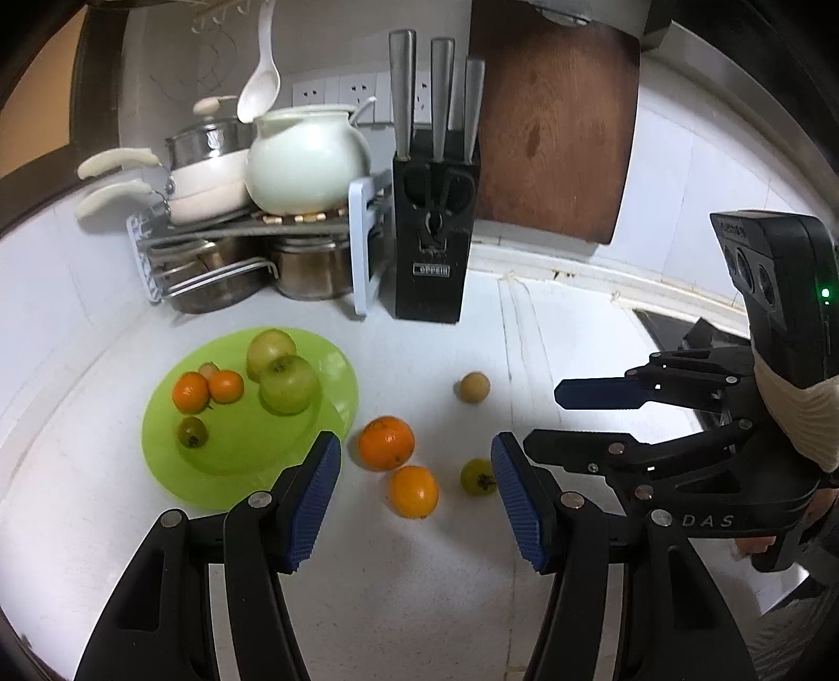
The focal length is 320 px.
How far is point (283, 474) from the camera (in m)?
0.090
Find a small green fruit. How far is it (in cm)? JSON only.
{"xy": [477, 477], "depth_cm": 21.0}
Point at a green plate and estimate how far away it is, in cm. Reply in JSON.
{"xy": [254, 445], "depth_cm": 23.8}
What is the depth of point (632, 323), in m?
0.437
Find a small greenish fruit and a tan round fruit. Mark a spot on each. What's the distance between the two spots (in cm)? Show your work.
Small greenish fruit: pixel (192, 432), depth ≈ 21.6 cm
Tan round fruit: pixel (475, 386), depth ≈ 28.6 cm
Offset in the image plane ≈ 24.1 cm
Depth offset = 28.6 - 21.6 = 7.0 cm
Total distance = √(offset in the image plane² + depth offset²) = √(24.1² + 7.0²) = 25.1 cm
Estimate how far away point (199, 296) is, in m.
0.377
